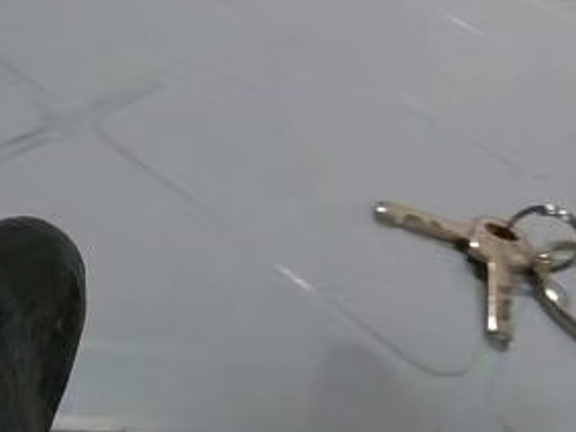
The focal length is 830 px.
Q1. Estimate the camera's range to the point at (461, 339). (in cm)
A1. Approximately 18.0 cm

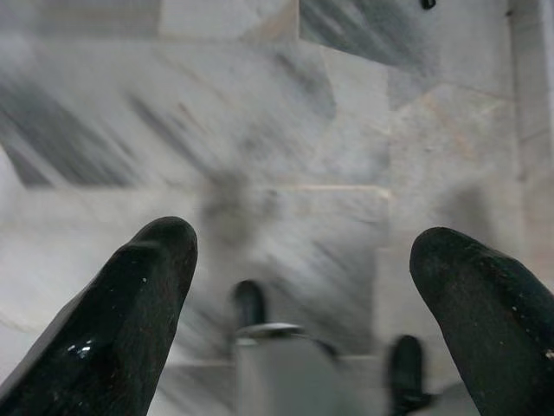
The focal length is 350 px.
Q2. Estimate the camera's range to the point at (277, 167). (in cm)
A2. Approximately 69.4 cm

